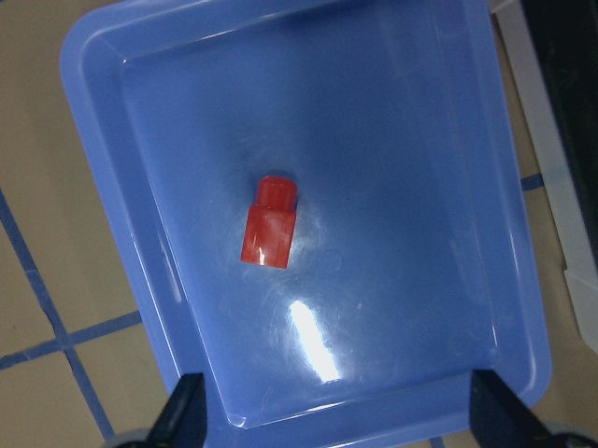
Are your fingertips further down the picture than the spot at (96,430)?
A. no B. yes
A.

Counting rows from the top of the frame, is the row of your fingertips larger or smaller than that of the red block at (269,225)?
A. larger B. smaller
A.

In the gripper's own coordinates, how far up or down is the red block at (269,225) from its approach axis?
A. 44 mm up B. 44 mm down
A.

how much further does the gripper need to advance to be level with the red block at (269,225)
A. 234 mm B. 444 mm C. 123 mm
C.

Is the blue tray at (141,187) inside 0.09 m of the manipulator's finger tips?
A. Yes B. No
B.

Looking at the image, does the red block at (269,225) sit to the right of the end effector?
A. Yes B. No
B.

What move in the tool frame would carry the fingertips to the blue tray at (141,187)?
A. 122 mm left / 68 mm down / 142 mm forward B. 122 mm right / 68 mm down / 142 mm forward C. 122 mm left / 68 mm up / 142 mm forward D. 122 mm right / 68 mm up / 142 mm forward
C.

